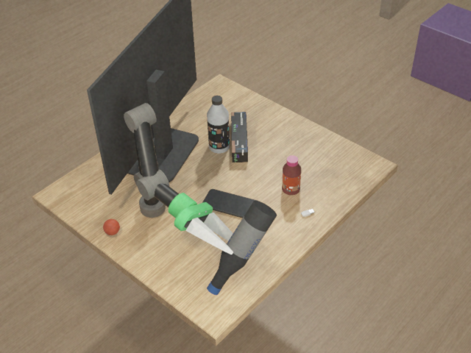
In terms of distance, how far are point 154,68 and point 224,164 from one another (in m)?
0.34

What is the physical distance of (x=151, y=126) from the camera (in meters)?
1.86

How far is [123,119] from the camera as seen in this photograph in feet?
5.53

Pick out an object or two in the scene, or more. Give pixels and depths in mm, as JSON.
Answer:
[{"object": "bottle", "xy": [291, 176], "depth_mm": 1782}]

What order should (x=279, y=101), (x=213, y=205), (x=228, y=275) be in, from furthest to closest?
(x=279, y=101) > (x=213, y=205) > (x=228, y=275)

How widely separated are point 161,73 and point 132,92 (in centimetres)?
11.9

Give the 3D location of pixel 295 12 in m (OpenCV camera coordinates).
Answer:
(0.340, -0.929, 3.813)

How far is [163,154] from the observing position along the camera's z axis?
75.52 inches

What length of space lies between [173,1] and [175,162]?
0.45m

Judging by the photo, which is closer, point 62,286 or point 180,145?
point 180,145

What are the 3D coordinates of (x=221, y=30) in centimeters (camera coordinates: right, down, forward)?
(-7.5, -80.3, 369.3)

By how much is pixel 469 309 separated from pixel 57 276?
1.48 meters

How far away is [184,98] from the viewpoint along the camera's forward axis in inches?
84.85

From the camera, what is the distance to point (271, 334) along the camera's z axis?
2286 mm

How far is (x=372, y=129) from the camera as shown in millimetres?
3060

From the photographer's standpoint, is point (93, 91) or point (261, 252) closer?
point (93, 91)

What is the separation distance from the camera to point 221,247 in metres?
1.46

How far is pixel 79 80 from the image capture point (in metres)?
3.38
